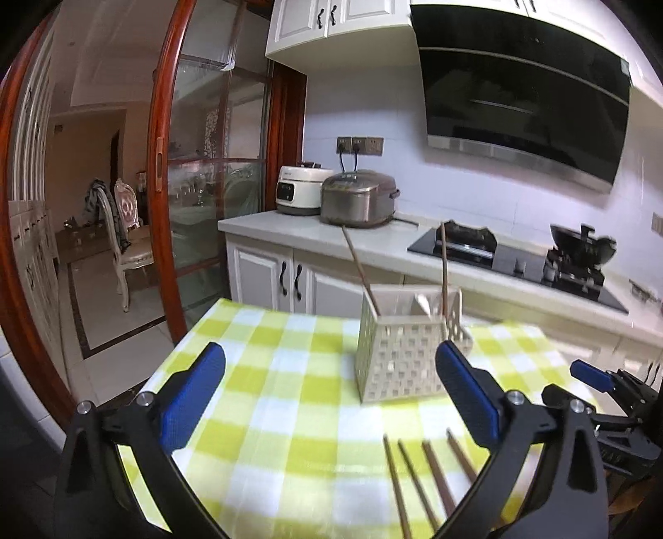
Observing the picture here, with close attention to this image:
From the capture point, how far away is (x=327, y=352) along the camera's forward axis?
0.430 m

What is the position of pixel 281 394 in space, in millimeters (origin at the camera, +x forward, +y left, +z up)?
(331, 69, -173)

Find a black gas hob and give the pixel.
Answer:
[517, 257]

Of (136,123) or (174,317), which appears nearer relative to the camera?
(174,317)

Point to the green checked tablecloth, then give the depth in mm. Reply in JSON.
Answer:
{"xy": [282, 394], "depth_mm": 331}

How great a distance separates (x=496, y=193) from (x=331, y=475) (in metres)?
1.168

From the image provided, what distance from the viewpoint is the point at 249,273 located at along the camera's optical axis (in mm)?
1019

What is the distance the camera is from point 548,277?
0.532 metres

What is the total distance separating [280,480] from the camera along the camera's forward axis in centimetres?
20.6

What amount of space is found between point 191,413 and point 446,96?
1.102 metres

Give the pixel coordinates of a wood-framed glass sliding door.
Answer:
[166, 187]

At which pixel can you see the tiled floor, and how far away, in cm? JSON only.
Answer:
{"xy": [116, 332], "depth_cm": 137.8}

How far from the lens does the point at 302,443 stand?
25.8 cm

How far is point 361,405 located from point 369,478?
11.5 cm

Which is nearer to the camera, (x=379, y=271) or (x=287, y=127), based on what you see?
(x=379, y=271)

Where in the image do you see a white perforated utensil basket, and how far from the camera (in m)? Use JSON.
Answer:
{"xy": [397, 353], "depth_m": 0.284}

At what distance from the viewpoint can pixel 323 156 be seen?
131.5 centimetres

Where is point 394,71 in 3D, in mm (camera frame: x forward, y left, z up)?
(951, -316, 1002)

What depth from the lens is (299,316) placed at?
1.737 feet

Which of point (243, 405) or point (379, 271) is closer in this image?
point (243, 405)

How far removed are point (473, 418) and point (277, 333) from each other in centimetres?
43.0

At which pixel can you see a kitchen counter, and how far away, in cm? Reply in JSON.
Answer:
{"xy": [290, 232], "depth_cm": 84.0}

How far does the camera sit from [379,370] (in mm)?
293
